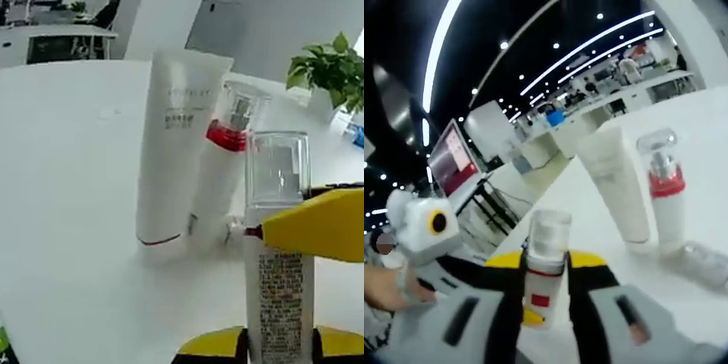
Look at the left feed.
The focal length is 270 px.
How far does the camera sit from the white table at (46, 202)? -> 11.4 inches.
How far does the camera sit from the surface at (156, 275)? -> 9.4 inches.
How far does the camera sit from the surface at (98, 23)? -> 110.8 inches.
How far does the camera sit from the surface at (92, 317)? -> 7.5 inches.
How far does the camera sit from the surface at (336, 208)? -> 3.0 inches.
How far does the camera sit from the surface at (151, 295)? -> 8.7 inches.
